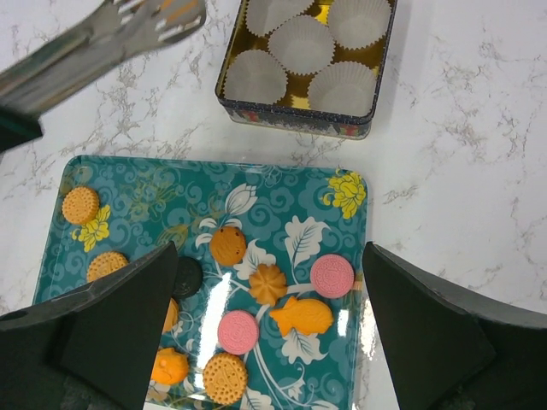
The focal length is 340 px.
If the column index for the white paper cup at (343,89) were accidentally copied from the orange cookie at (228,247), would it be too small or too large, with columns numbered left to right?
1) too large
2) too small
2
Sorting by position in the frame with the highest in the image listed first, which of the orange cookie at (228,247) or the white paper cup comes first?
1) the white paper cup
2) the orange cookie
1
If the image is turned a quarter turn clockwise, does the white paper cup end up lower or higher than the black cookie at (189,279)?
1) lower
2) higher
1
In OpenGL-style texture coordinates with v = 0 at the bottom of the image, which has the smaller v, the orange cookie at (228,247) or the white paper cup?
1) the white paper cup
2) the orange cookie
2
